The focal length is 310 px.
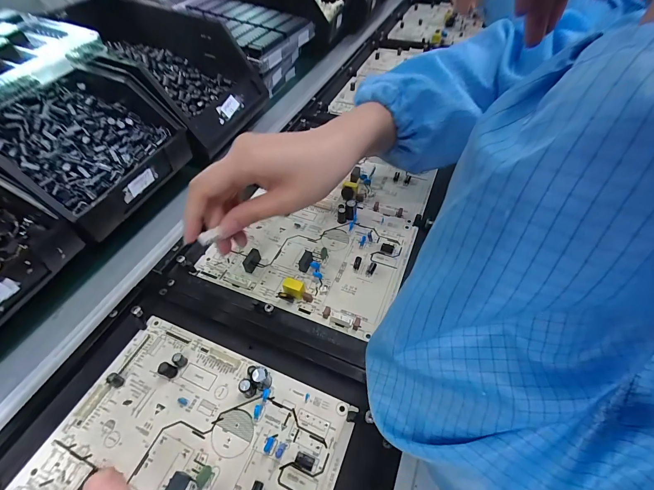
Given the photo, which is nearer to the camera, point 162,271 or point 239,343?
point 239,343

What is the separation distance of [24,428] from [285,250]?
244 mm

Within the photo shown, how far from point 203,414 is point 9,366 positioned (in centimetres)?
16.5

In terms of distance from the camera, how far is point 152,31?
430mm

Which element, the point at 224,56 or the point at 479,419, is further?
the point at 224,56

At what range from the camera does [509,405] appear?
0.430ft

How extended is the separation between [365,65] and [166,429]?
660 millimetres

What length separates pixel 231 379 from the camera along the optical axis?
0.250 metres

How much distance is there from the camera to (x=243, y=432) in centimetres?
22.7

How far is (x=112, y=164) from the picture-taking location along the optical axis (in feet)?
1.015

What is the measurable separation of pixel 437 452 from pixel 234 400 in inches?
6.21

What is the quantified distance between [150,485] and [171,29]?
1.654 feet

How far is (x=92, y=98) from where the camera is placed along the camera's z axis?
332 millimetres

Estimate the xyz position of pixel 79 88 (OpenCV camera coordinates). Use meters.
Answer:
(-0.265, -0.168, 0.335)

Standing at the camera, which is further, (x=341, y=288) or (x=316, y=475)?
(x=341, y=288)

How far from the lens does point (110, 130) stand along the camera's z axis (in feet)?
1.083

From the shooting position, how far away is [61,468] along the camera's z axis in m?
0.216

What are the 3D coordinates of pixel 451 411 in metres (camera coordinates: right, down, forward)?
(0.061, 0.082, 0.153)

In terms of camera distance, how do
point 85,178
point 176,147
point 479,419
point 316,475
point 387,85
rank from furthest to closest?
point 176,147 → point 85,178 → point 387,85 → point 316,475 → point 479,419

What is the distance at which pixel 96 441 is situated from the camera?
225mm

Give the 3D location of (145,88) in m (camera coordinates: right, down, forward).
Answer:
(-0.185, -0.159, 0.318)

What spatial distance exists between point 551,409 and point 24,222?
1.322ft

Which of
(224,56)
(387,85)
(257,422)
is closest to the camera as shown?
(257,422)
